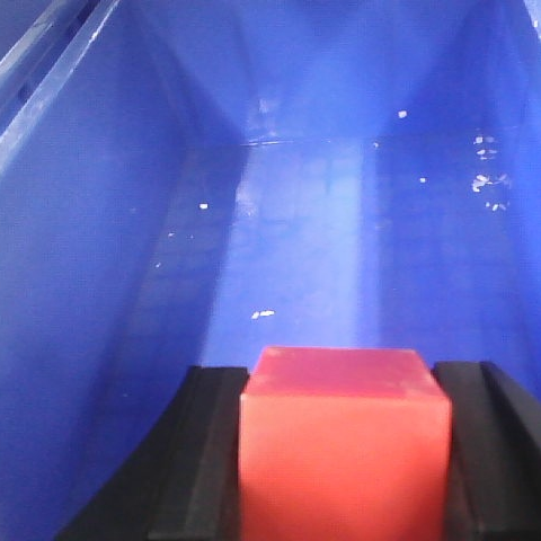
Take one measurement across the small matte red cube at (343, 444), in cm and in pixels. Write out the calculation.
Actual span ≈ 3.4 cm
Edges: (239, 444), (451, 444)
Apparent span = 451 - 239 = 212 px
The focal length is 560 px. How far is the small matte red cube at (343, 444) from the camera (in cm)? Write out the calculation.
Depth = focal length × actual span / apparent span = 560 × 3.4 / 212 = 9.0 cm
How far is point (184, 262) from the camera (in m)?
0.486
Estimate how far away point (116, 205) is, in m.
0.440
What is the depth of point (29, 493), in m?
0.324
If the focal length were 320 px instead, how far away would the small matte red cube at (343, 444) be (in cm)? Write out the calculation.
Depth = focal length × actual span / apparent span = 320 × 3.4 / 212 = 5.1 cm
